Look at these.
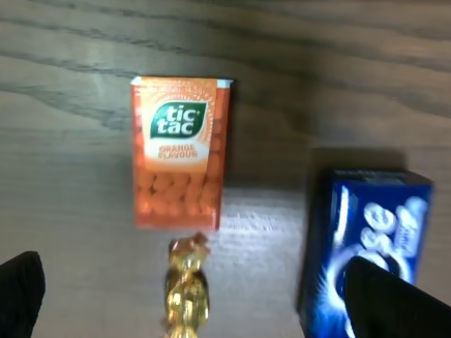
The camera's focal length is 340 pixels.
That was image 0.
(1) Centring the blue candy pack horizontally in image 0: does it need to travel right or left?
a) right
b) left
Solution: b) left
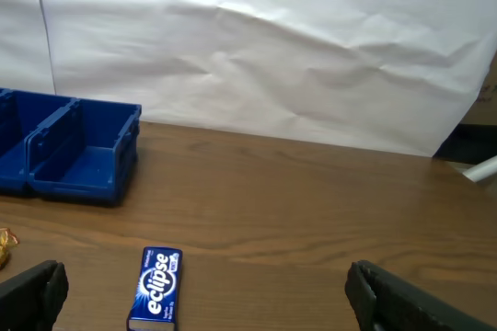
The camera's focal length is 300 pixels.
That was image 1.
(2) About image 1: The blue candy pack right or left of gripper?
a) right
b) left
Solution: b) left
